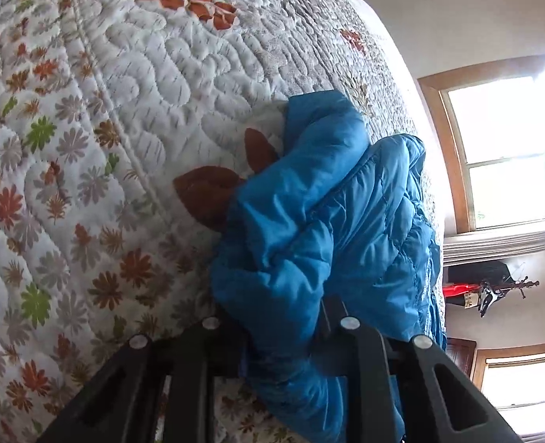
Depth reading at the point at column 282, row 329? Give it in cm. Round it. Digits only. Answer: 8
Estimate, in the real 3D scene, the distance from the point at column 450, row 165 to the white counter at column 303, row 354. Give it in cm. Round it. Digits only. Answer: no white counter in this image
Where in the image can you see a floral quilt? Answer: column 101, row 138
